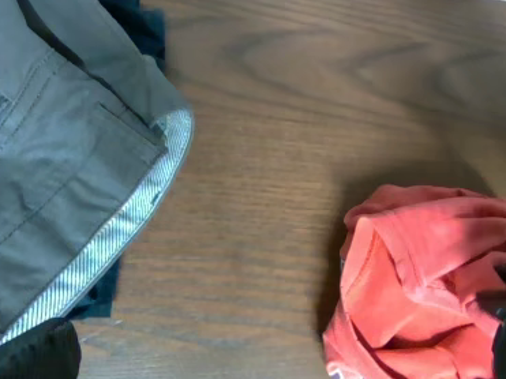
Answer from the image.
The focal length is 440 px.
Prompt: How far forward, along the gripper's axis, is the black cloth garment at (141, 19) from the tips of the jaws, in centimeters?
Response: 30.0 centimeters

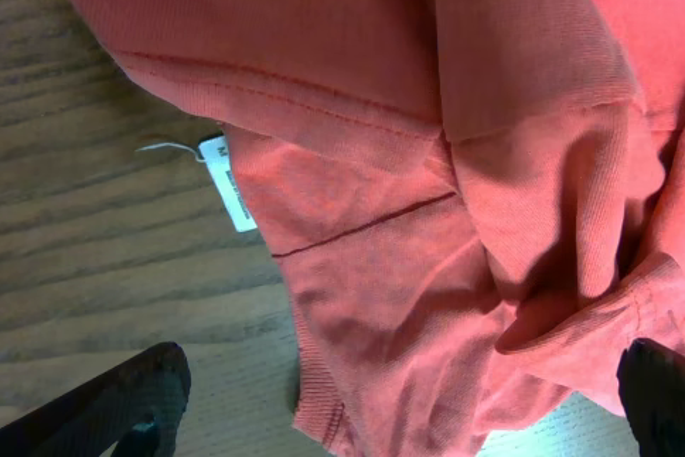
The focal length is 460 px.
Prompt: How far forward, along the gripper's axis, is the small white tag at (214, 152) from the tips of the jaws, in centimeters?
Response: 6.7 centimeters

